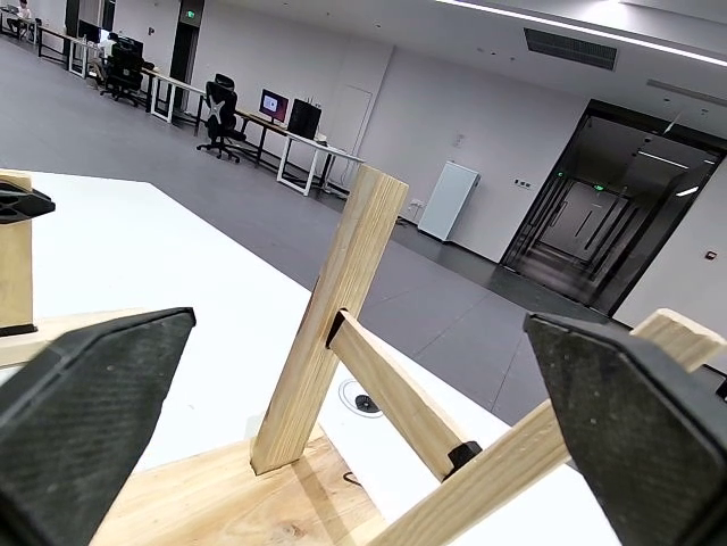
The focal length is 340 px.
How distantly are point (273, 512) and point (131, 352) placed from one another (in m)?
0.196

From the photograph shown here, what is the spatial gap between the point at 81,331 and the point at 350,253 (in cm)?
16.2

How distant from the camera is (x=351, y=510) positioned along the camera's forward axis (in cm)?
23.8

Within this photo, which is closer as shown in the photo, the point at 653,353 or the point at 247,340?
the point at 653,353

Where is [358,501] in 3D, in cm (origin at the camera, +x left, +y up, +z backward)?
(0.2, -14.6, -24.5)

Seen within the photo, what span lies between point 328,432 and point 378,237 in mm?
196

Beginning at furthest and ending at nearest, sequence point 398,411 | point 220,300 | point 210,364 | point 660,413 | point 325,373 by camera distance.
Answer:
point 220,300
point 210,364
point 325,373
point 398,411
point 660,413

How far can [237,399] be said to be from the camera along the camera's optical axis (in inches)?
12.43

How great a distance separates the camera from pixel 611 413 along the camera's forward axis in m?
0.062

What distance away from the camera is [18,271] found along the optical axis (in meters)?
0.251

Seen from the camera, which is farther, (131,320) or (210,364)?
(210,364)

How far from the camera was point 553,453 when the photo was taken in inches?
4.95

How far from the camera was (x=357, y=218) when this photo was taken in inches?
8.28

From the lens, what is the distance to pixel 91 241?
0.463m

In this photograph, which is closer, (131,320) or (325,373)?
(131,320)

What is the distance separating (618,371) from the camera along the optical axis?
6.1 cm

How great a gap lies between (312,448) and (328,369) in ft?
0.248

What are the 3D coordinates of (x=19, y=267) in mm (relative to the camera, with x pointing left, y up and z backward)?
(251, 19, -251)

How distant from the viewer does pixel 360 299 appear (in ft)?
0.776

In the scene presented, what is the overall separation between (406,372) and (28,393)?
0.165 metres

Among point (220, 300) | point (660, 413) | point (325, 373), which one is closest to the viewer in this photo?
point (660, 413)

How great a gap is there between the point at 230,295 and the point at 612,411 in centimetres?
47.3

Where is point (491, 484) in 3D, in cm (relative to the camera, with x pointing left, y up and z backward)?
(-5.2, -7.6, -13.8)
